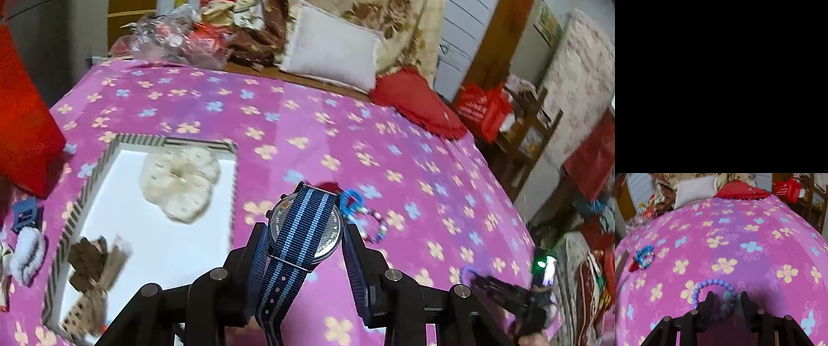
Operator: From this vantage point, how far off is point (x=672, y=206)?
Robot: About 0.709 meters.
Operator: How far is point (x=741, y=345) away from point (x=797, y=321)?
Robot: 0.093 meters or so.
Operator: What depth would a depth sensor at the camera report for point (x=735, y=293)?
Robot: 0.129 meters, roughly.
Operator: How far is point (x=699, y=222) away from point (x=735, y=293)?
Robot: Best guess: 0.271 meters.
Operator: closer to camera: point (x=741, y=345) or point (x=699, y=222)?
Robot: Should be point (x=741, y=345).
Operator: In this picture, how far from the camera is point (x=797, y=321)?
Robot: Estimated at 0.081 meters.
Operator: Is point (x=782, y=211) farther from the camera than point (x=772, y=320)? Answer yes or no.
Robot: yes
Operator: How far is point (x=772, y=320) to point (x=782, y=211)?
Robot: My estimate is 0.478 meters.
